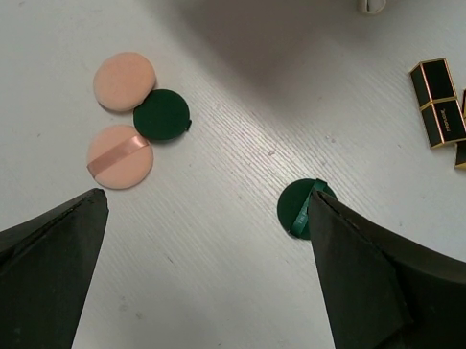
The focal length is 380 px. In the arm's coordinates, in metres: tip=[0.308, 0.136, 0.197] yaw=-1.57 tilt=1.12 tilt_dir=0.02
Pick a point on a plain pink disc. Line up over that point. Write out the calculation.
Plain pink disc: at (125, 79)
Spot straight below the gripper: (225, 225)
Offset right in the picture ~ -0.094 m
Offset up in the picture ~ 0.132 m
Picture right, in the arm's axes = (cos(yaw), sin(yaw)) = (cos(-1.57), sin(-1.57)) = (0.001, -1.000)
Picture up, in the arm's axes = (-sin(yaw), cos(yaw)) = (1.000, 0.001)
Move = offset right * picture right + offset up * picture up = -0.094 * (0.001, -1.000) + 0.132 * (1.000, 0.001) = (0.132, 0.094) m
New position = tip + move = (0.308, 0.136) + (0.132, 0.094) = (0.440, 0.230) m
Distance to move = sqrt(0.132**2 + 0.094**2) = 0.162 m
Lined up before moving (within 0.02 m)? 0.162 >= 0.02, so no
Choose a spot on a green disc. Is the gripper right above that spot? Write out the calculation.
Green disc: at (161, 118)
Spot straight below the gripper: (225, 225)
Offset right in the picture ~ -0.059 m
Offset up in the picture ~ 0.095 m
Picture right, in the arm's axes = (cos(yaw), sin(yaw)) = (cos(-1.57), sin(-1.57)) = (0.001, -1.000)
Picture up, in the arm's axes = (-sin(yaw), cos(yaw)) = (1.000, 0.001)
Move = offset right * picture right + offset up * picture up = -0.059 * (0.001, -1.000) + 0.095 * (1.000, 0.001) = (0.095, 0.059) m
New position = tip + move = (0.308, 0.136) + (0.095, 0.059) = (0.403, 0.195) m
Distance to move = sqrt(0.095**2 + 0.059**2) = 0.112 m
Lined up (within 0.02 m)? 0.112 >= 0.02, so no
